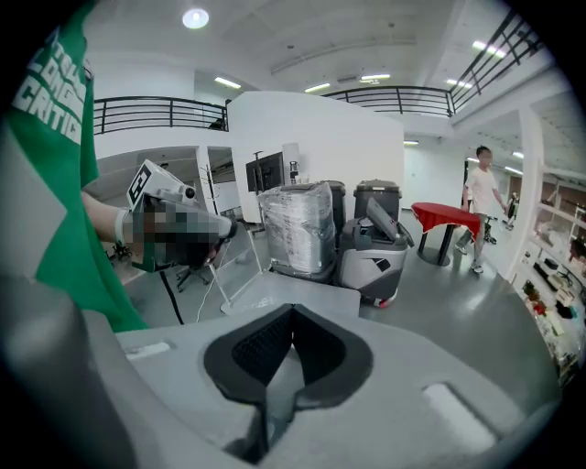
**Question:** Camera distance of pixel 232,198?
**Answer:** About 4.02 m.

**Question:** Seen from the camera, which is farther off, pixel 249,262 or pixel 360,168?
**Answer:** Pixel 360,168 is farther.

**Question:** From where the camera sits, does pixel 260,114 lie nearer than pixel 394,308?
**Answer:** no

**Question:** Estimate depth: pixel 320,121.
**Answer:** The depth is 2.05 m.

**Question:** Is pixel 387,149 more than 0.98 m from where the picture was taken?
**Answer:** yes

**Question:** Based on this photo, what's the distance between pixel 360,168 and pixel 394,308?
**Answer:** 2.15 m or so.

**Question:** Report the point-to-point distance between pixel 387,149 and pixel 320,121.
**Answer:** Straight line: 1.28 m.

